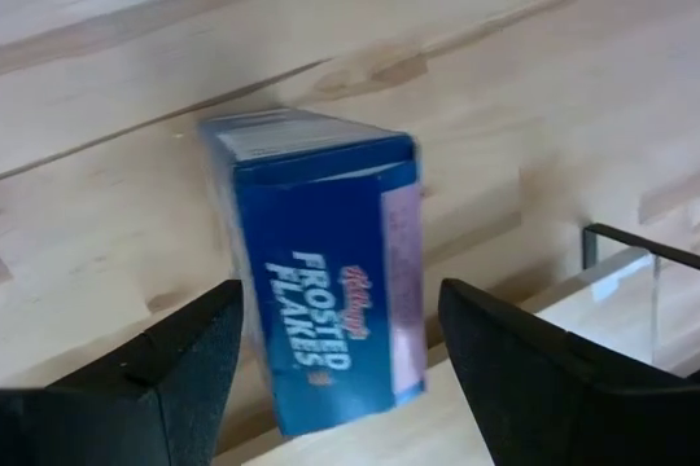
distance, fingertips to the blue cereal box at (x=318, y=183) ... 4 centimetres
